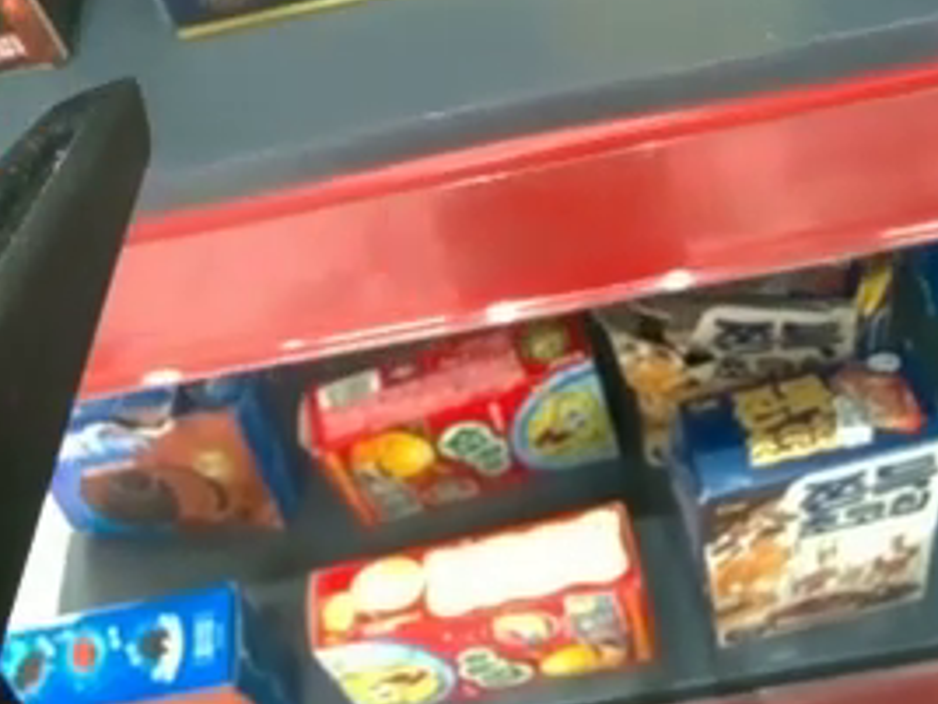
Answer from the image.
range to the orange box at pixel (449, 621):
0.525m
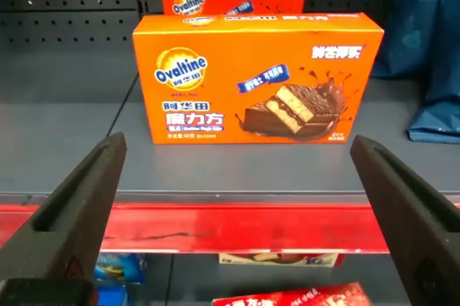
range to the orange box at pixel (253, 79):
0.238m
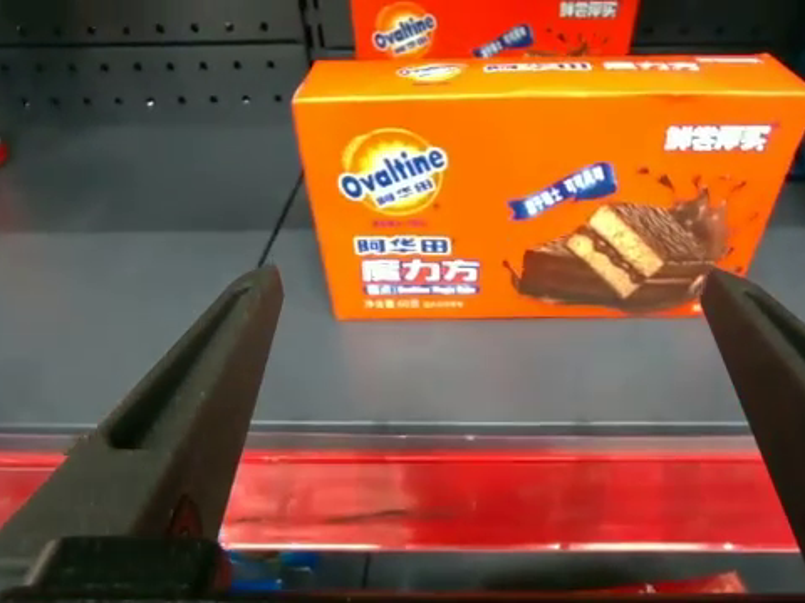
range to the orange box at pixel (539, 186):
0.213m
